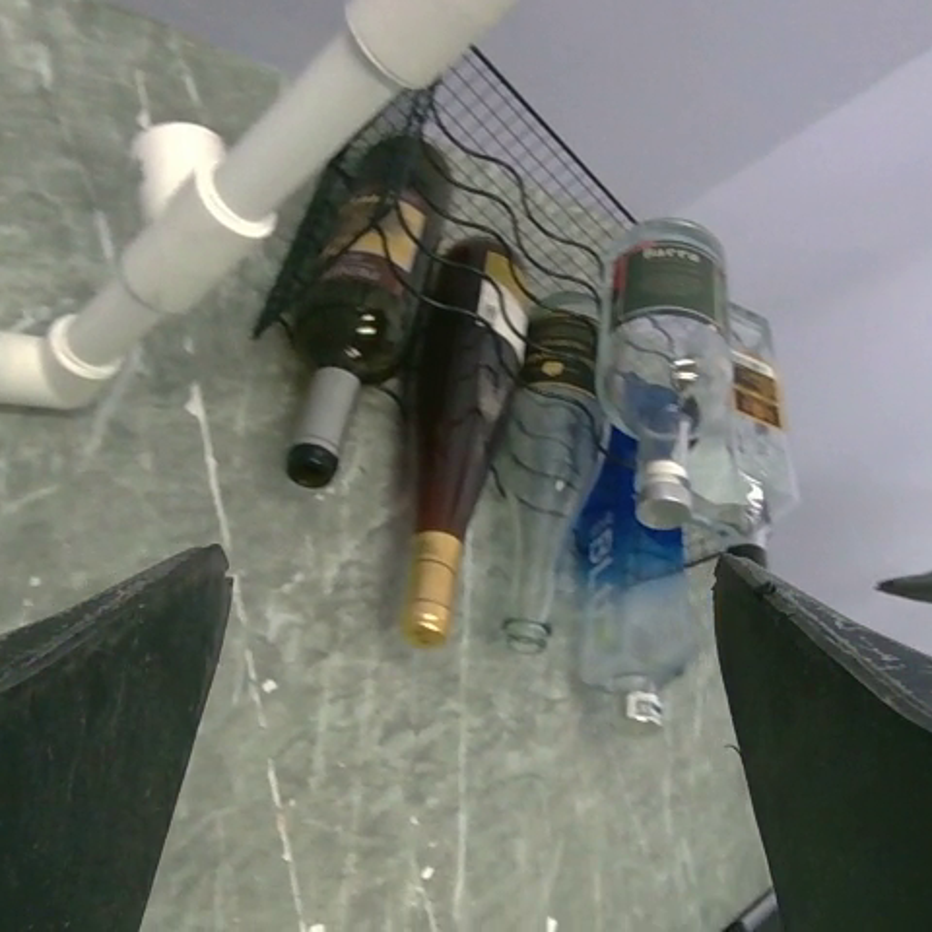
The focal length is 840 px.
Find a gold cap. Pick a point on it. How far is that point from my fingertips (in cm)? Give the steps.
Where the fingertips would meet: at (468, 569), depth ≈ 14.9 cm
Gold cap: at (428, 620), depth ≈ 46.3 cm
Forward = object depth - fingertip depth = 46.3 - 14.9 = 31.4 cm
Right of the fingertips ≈ -3.5 cm
Down from the fingertips ≈ 6.5 cm
Distance = sqrt(forward^2 + right^2 + down^2) = sqrt(31.4^2 + (-3.5)^2 + 6.5^2) = 32.3 cm
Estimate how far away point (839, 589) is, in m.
0.881
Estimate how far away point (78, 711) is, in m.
0.097
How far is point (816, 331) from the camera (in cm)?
90.0
